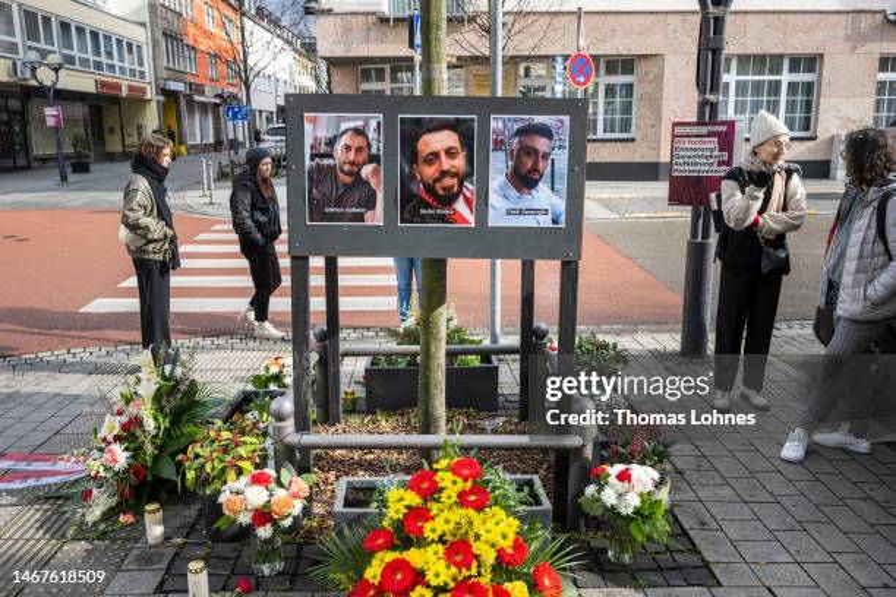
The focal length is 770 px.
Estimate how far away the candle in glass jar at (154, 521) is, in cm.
366.8
